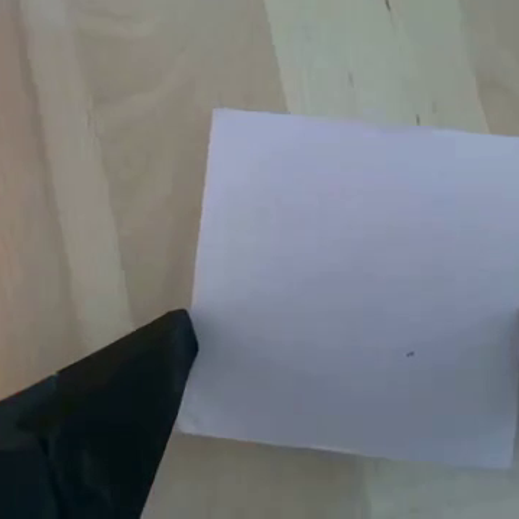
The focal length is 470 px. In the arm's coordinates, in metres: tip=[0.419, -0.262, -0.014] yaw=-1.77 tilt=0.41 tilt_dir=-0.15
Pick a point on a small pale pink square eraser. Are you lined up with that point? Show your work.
Small pale pink square eraser: pixel (369, 288)
Going straight down, the gripper lands at: (359, 339)
Offset right in the image ≈ 0.002 m
Offset up in the image ≈ 0.012 m
Image right, in the arm's axes = (cos(yaw), sin(yaw)) = (cos(-1.77), sin(-1.77)) = (-0.198, -0.980)
Image up, in the arm's axes = (-sin(yaw), cos(yaw)) = (0.980, -0.198)
Move = offset right * image right + offset up * image up = 0.002 * (-0.198, -0.980) + 0.012 * (0.980, -0.198) = (0.011, -0.004) m
Target = tip + move = (0.419, -0.262) + (0.011, -0.004) = (0.430, -0.266) m
Length of the move = sqrt(0.011^2 + (-0.004)^2) = 0.012 m
Lined up (within 0.02 m)? 0.012 < 0.02, so yes
